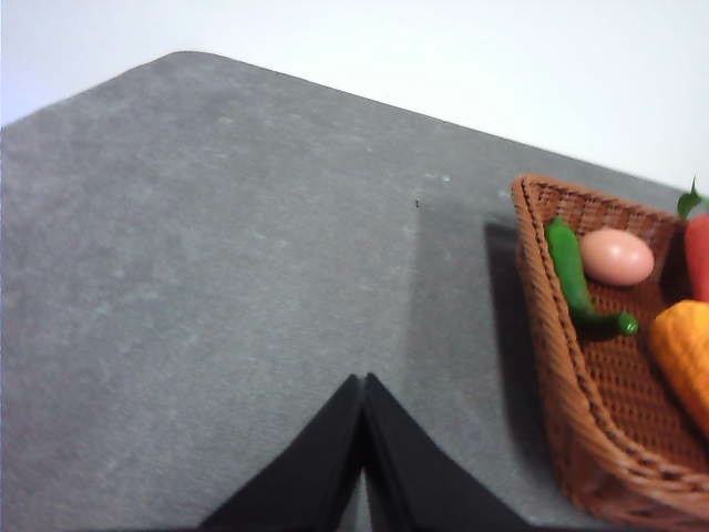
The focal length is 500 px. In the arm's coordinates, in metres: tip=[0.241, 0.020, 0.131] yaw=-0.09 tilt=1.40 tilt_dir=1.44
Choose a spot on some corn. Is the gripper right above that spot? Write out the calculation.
Corn: at (685, 360)
Where the gripper would land: below the image
Offset right in the image: about 0.217 m
Offset up in the image: about 0.143 m
Image right, in the arm's axes = (cos(yaw), sin(yaw)) = (cos(-0.09), sin(-0.09)) = (0.996, -0.090)
Image up, in the arm's axes = (-sin(yaw), cos(yaw)) = (0.090, 0.996)
Move = offset right * image right + offset up * image up = 0.217 * (0.996, -0.090) + 0.143 * (0.090, 0.996) = (0.229, 0.123) m
Target = tip + move = (0.241, 0.020) + (0.229, 0.123) = (0.470, 0.143) m
Distance to move = sqrt(0.229^2 + 0.123^2) = 0.260 m
Lined up (within 0.02 m)? 0.260 >= 0.02, so no
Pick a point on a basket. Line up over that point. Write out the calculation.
Basket: at (553, 365)
Where the gripper would land: below the image
Offset right in the image: about 0.104 m
Offset up in the image: about 0.091 m
Image right, in the arm's axes = (cos(yaw), sin(yaw)) = (cos(-0.09), sin(-0.09)) = (0.996, -0.090)
Image up, in the arm's axes = (-sin(yaw), cos(yaw)) = (0.090, 0.996)
Move = offset right * image right + offset up * image up = 0.104 * (0.996, -0.090) + 0.091 * (0.090, 0.996) = (0.112, 0.081) m
Target = tip + move = (0.241, 0.020) + (0.112, 0.081) = (0.353, 0.101) m
Distance to move = sqrt(0.112^2 + 0.081^2) = 0.138 m
Lined up before moving (within 0.02 m)? 0.138 >= 0.02, so no
